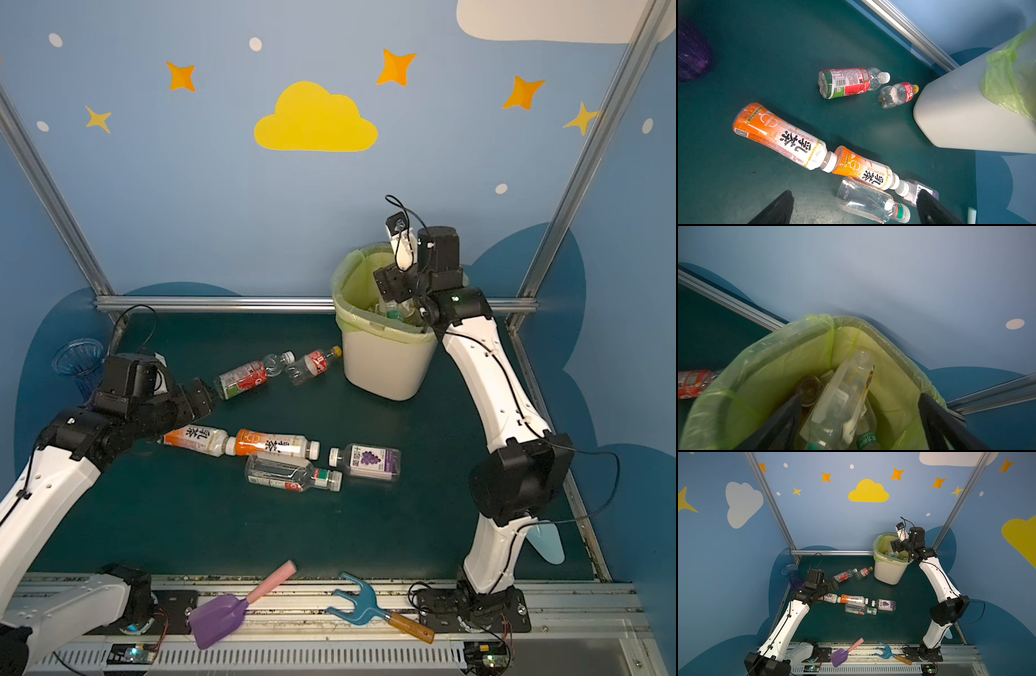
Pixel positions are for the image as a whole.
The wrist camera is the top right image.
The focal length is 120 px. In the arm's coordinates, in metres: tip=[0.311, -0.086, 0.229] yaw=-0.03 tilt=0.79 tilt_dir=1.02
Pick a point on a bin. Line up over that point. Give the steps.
Bin: pixel (968, 116)
Spot straight below the gripper: (814, 166)
Gap right in the picture ~ 0.338 m
Gap up in the picture ~ 0.100 m
Picture right, in the arm's axes = (cos(yaw), sin(yaw)) = (cos(-0.03), sin(-0.03)) = (1.000, -0.030)
Picture up, in the arm's axes = (-sin(yaw), cos(yaw)) = (0.030, 1.000)
Move = gap right * picture right + gap up * picture up = 0.338 * (1.000, -0.030) + 0.100 * (0.030, 1.000) = (0.341, 0.090) m
Goal = tip + move = (0.311, -0.086) + (0.341, 0.090) = (0.652, 0.004) m
Length of the move = sqrt(0.341**2 + 0.090**2) = 0.353 m
Already lined up (within 0.02 m)? 0.353 >= 0.02, so no
